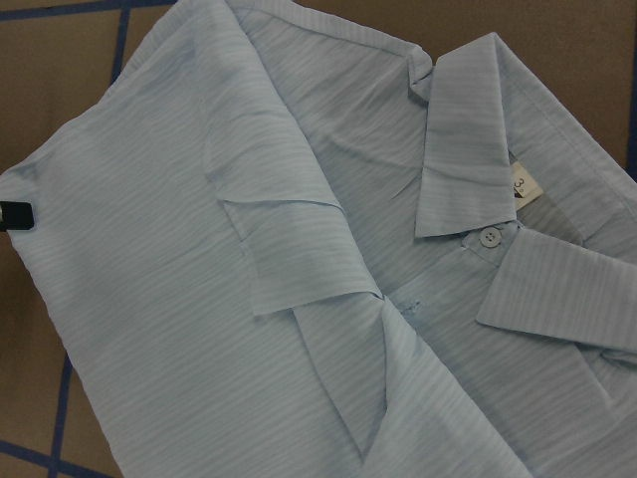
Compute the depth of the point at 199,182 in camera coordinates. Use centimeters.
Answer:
35.2 centimeters
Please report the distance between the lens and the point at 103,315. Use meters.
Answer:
0.364 meters
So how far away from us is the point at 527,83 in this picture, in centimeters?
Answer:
29.2 centimeters
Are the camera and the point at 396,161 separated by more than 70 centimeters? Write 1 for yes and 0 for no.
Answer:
0
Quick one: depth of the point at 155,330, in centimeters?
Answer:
34.8 centimeters
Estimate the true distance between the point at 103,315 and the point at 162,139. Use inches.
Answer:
5.8 inches
